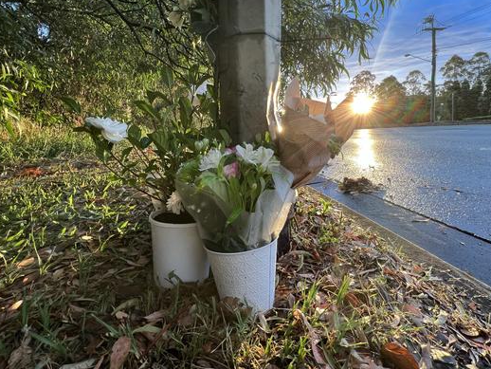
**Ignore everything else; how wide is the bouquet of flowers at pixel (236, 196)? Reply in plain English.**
283 millimetres, roughly.

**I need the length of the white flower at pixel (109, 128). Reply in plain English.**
Around 114 millimetres long.

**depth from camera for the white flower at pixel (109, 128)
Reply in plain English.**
998 millimetres.

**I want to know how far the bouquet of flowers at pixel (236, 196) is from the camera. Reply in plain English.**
Estimated at 916 millimetres.

